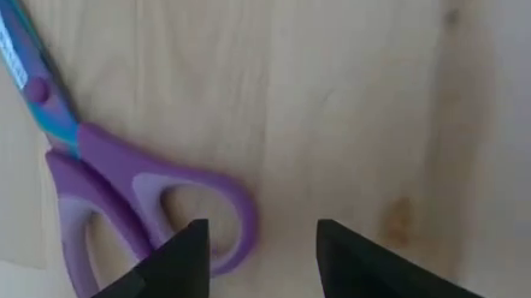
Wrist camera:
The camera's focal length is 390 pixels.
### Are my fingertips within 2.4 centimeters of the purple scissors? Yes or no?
No.

